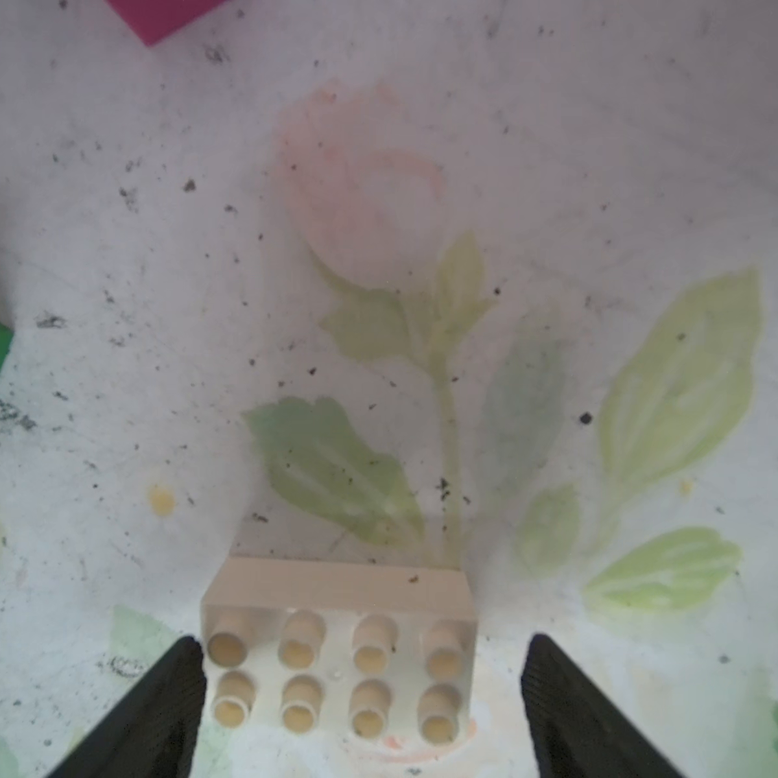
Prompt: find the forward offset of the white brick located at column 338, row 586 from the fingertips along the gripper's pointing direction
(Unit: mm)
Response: 14 millimeters

